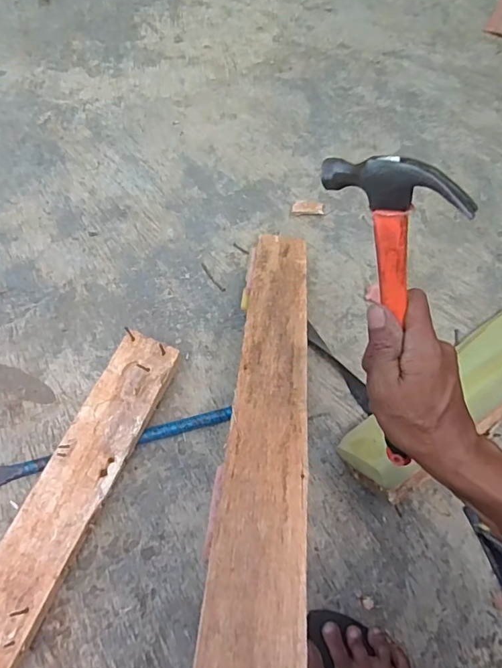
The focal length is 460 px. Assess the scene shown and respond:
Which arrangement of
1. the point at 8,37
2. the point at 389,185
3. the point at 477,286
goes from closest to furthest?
the point at 389,185
the point at 477,286
the point at 8,37

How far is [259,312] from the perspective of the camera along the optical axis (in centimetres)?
58.3

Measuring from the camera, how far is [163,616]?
55.5cm

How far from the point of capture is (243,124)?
2.783ft

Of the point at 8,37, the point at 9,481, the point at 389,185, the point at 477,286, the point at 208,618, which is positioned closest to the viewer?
the point at 389,185

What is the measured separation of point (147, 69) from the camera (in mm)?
889

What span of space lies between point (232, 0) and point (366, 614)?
1.15m

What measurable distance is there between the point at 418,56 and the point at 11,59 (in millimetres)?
826

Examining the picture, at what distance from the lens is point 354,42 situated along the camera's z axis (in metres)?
0.94

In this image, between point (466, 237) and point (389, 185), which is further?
point (466, 237)

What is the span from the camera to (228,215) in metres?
0.76

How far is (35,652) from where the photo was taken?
537 mm

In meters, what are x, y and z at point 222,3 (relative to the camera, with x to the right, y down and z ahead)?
(-0.063, -0.728, 0.967)

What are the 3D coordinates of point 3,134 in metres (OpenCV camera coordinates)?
(-0.445, -0.360, 0.814)

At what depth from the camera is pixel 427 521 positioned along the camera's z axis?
59.2 cm

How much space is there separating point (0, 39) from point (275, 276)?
0.78 meters

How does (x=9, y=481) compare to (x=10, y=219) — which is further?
(x=10, y=219)

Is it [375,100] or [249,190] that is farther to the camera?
[375,100]

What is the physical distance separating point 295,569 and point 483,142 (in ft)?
2.67

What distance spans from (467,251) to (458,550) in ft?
1.45

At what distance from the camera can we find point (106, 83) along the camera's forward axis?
0.87 meters

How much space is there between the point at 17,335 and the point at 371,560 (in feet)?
1.85

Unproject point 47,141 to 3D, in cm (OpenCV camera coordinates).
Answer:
(-36.5, -34.8, 81.3)
